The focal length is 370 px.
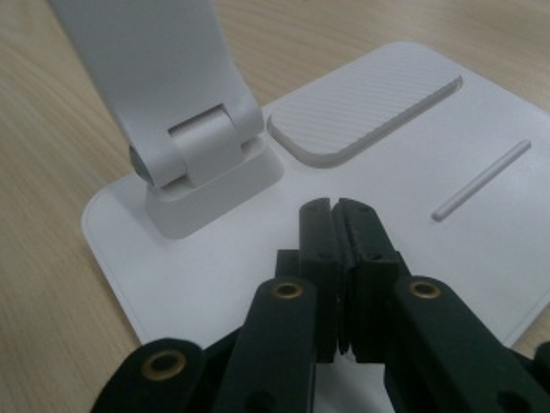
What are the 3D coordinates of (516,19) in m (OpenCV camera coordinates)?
(0.153, -0.119, 0.226)

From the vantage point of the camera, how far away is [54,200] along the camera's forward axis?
0.160m

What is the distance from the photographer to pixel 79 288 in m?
0.133

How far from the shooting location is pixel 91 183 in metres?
0.164

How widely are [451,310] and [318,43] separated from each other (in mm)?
199

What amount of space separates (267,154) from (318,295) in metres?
0.063

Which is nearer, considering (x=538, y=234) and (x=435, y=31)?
(x=538, y=234)

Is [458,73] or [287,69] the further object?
[287,69]

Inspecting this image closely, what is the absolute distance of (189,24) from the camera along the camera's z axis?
98 mm

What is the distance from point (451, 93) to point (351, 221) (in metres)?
0.102

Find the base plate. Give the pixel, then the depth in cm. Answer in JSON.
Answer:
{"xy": [538, 198], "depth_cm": 12.1}

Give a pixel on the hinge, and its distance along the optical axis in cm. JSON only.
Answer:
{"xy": [195, 155], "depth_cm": 11.0}

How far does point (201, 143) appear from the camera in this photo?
10.9cm

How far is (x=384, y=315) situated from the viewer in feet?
0.236

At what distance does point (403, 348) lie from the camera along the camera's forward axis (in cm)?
6.5

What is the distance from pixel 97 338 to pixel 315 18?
223 mm

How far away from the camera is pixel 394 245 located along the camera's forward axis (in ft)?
0.374

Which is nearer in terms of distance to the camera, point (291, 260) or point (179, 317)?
point (291, 260)

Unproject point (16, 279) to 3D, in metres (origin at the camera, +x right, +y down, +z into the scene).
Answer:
(-0.091, 0.026, 0.137)
